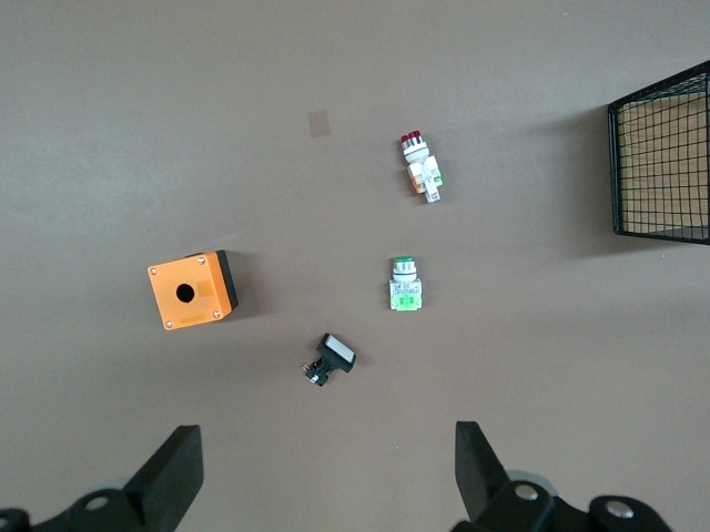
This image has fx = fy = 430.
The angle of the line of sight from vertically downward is 9°.
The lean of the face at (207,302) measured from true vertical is 88°.
